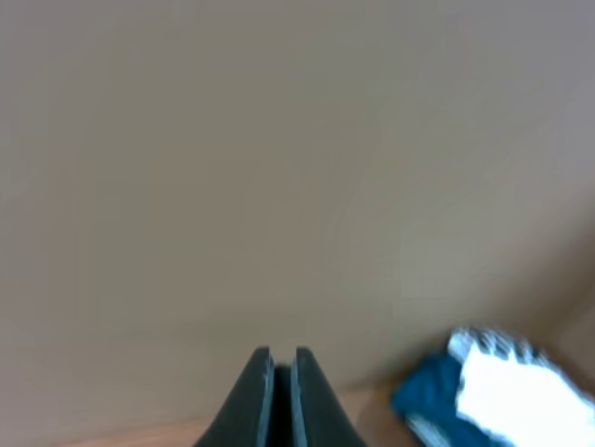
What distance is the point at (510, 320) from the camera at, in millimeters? 737 millimeters
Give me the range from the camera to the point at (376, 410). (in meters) 0.637 meters
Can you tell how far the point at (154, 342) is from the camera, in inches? 17.3 inches
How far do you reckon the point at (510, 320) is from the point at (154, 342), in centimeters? 62.2 centimeters
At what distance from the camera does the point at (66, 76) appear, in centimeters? 26.9 centimeters
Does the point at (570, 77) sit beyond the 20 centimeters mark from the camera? yes
